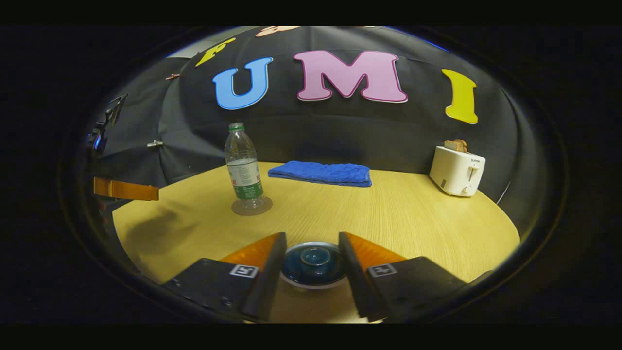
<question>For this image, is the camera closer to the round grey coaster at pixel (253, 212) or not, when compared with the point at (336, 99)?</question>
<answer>Yes</answer>
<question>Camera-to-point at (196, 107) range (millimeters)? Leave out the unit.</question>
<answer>655</answer>
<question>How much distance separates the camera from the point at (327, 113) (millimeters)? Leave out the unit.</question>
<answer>548</answer>
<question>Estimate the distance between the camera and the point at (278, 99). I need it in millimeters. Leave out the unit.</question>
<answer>558</answer>
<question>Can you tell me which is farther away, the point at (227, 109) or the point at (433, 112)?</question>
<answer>point at (227, 109)</answer>
